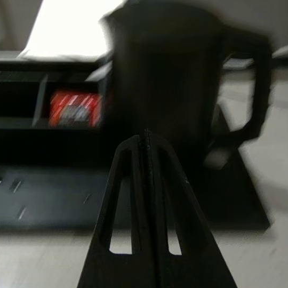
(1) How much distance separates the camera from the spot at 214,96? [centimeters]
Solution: It's about 38.7 centimeters away.
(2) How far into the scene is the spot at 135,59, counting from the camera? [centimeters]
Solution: 33.9 centimeters from the camera.
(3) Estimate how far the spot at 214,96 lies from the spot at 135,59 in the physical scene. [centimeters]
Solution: Around 10.2 centimeters.
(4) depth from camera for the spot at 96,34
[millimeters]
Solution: That's 734 millimeters.
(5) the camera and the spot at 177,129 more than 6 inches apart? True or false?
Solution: True
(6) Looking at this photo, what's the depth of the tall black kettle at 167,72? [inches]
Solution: Its depth is about 13.4 inches.
